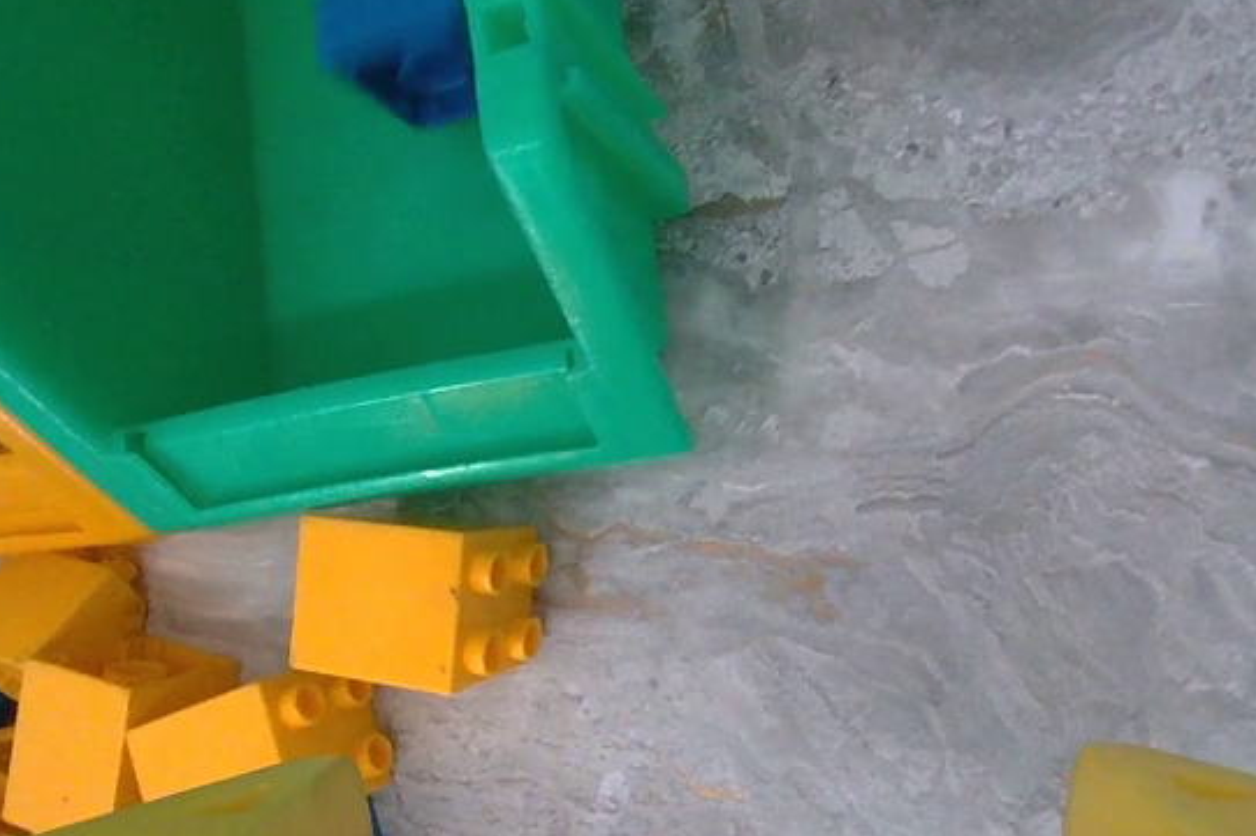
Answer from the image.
Ignoring the half of the frame that the part of the green bin at column 369, row 450 is in, which half remains to look at, left or right?
Answer: right
Which side should I shove the yellow lego at column 415, row 603 from, right or left, so it slides out of the frame across the closer side edge?
Answer: right
If I poke the yellow lego at column 415, row 603 on its left side, will it slide toward the centre of the photo?
Answer: yes
